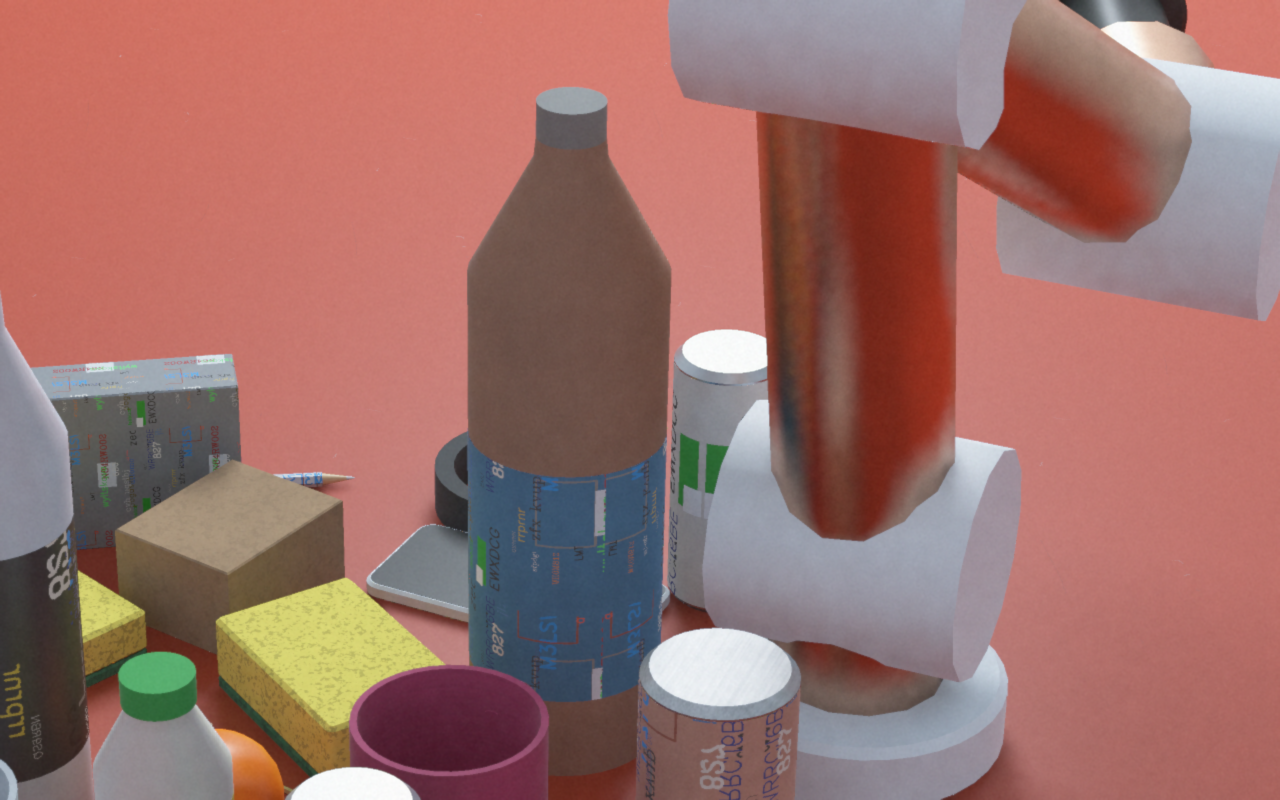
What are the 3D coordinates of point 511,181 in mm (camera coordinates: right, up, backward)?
(-82, 140, -1990)

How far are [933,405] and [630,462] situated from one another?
0.440 ft

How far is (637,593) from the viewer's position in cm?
137.9

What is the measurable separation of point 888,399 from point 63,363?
628 millimetres

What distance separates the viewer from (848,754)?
137.1cm

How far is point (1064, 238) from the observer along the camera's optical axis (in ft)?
4.43

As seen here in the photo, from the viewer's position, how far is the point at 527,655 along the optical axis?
1381 millimetres

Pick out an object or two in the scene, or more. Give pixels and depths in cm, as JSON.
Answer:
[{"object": "bottle", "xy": [569, 437], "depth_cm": 132.6}]

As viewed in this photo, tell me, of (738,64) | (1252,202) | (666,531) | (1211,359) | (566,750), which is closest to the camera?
(738,64)

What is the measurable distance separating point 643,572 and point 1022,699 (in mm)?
213

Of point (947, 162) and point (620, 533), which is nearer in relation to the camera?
point (947, 162)

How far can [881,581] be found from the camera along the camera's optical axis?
52.87 inches

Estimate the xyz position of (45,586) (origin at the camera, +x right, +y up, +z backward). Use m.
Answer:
(-0.247, -0.077, -1.293)

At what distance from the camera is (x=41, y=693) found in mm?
1312

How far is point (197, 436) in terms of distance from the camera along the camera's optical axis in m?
1.56

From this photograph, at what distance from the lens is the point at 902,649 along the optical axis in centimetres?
135.7

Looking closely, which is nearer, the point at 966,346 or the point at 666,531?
the point at 666,531

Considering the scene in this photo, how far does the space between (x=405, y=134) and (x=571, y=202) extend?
771mm
